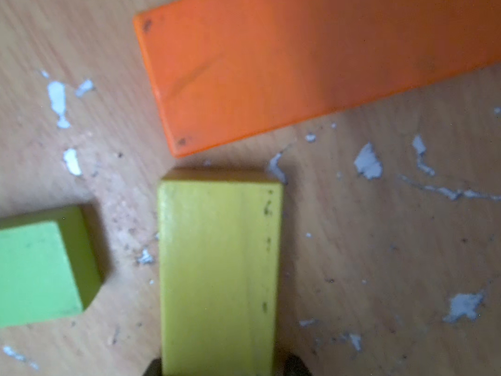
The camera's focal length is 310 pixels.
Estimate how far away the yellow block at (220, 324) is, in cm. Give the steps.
True size ~ 2.9 cm
Edge pixels: (161, 324), (275, 324)
Size in the image = 275 - 161 = 114 px
Depth = focal length * true size / size in the image = 310 * 2.9 / 114 = 7.9 cm
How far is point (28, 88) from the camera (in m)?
0.08
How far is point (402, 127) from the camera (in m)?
0.08
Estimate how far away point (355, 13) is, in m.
0.07
